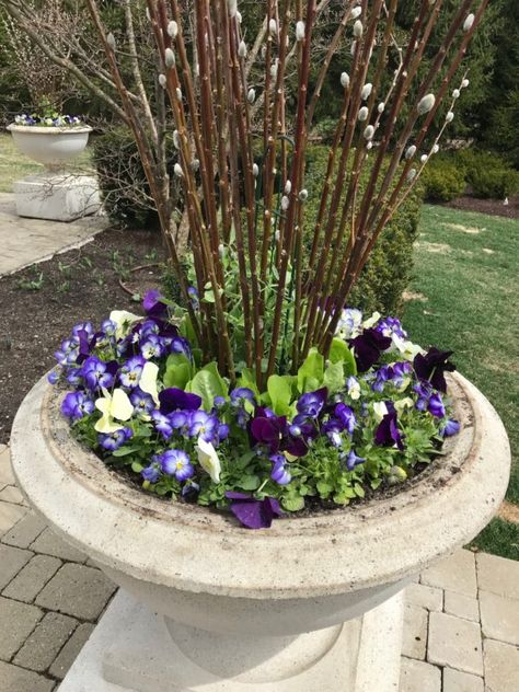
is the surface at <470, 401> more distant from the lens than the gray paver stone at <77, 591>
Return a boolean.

False

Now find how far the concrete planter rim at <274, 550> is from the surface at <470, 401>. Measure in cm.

Estimated: 52.8 centimetres.

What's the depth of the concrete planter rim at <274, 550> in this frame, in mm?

1523 millimetres or so.

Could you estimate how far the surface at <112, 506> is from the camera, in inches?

It's 61.8 inches away.

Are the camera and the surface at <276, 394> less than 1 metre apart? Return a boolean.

False

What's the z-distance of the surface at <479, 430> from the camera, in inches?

It's 68.5 inches away.

